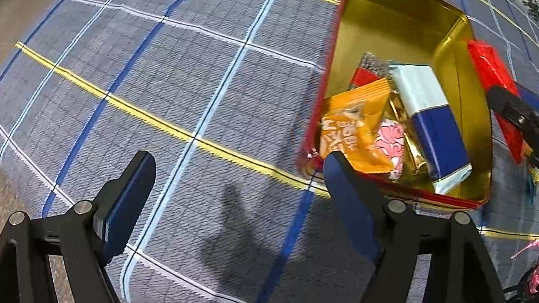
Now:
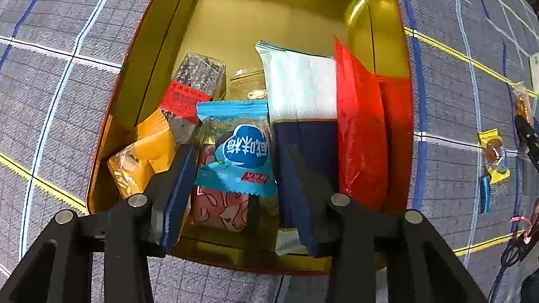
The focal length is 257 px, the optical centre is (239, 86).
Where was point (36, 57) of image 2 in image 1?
[201, 37]
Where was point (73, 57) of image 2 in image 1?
[246, 44]
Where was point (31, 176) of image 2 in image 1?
[193, 138]
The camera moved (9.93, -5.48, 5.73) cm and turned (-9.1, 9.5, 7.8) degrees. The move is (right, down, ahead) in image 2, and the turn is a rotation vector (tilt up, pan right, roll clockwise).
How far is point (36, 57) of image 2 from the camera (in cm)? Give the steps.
Same point in image 1: (201, 37)
Lens distortion: too large to triangulate
Estimated depth ~ 18.4 cm
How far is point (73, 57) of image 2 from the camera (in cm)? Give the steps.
Same point in image 1: (246, 44)
Lens distortion: too large to triangulate
Estimated depth ~ 18.6 cm
